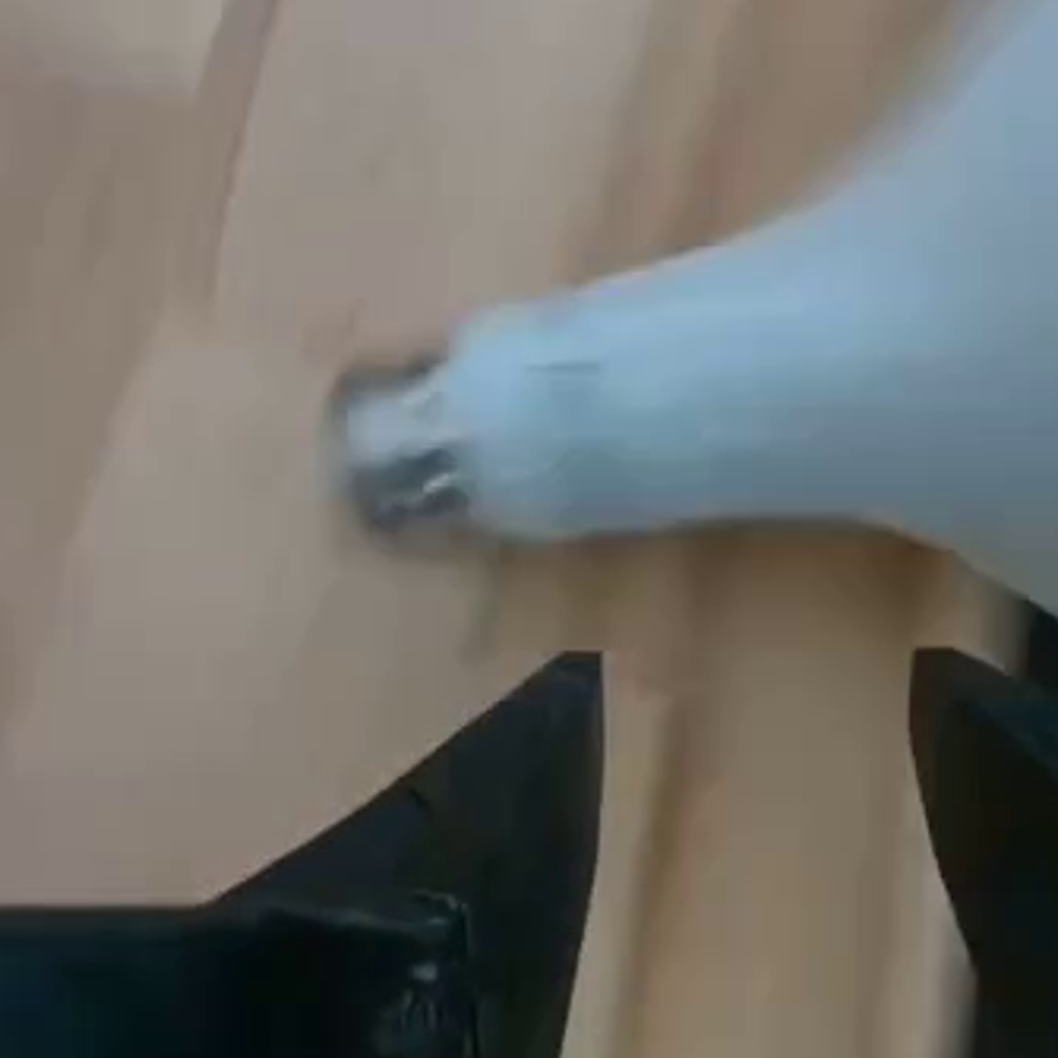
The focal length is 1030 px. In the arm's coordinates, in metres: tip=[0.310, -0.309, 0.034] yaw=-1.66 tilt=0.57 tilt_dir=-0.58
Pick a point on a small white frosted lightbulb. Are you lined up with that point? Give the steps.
Small white frosted lightbulb: pixel (1027, 355)
Where the gripper would land: (637, 693)
Offset right in the image ~ 0.036 m
Offset up in the image ~ 0.041 m
Image right, in the arm's axes = (cos(yaw), sin(yaw)) = (cos(-1.66), sin(-1.66)) = (-0.089, -0.996)
Image up, in the arm's axes = (-sin(yaw), cos(yaw)) = (0.996, -0.089)
Move = offset right * image right + offset up * image up = 0.036 * (-0.089, -0.996) + 0.041 * (0.996, -0.089) = (0.038, -0.040) m
Target = tip + move = (0.310, -0.309) + (0.038, -0.040) = (0.348, -0.349) m
Distance to move = sqrt(0.038**2 + (-0.040)**2) = 0.055 m
Lined up (within 0.02 m)? 0.055 >= 0.02, so no
